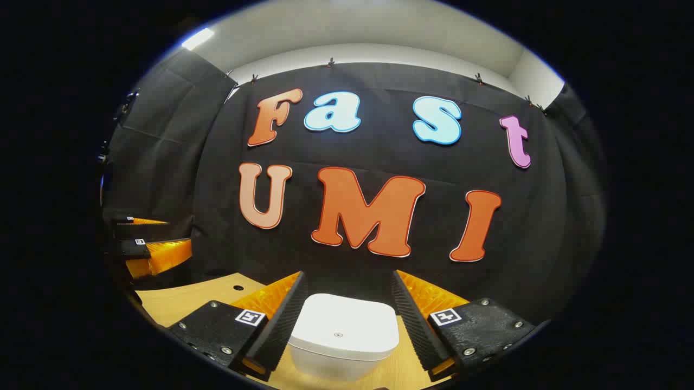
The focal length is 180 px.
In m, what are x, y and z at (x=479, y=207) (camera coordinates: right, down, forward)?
(0.431, 0.028, 0.450)

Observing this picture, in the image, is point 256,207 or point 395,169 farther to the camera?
point 256,207

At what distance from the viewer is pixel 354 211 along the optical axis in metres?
0.550

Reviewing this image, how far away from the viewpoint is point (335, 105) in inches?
22.81

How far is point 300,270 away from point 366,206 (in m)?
0.406

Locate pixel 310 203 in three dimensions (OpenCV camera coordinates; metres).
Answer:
(-0.132, 0.017, 0.597)

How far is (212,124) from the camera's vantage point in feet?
2.005

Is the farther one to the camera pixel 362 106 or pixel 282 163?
pixel 282 163

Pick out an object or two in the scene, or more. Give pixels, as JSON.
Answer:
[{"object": "table", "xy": [184, 300]}]

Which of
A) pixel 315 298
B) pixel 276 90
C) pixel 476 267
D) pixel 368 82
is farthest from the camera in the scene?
pixel 276 90

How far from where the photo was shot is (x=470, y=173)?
45.7 centimetres

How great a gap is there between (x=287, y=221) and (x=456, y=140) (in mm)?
699

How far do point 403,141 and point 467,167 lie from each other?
0.237 meters

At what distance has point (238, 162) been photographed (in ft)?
2.328

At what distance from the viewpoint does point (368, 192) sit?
0.539m

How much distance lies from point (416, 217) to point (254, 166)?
68.1 centimetres

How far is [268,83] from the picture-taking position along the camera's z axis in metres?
0.668

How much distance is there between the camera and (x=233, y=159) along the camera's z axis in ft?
2.312
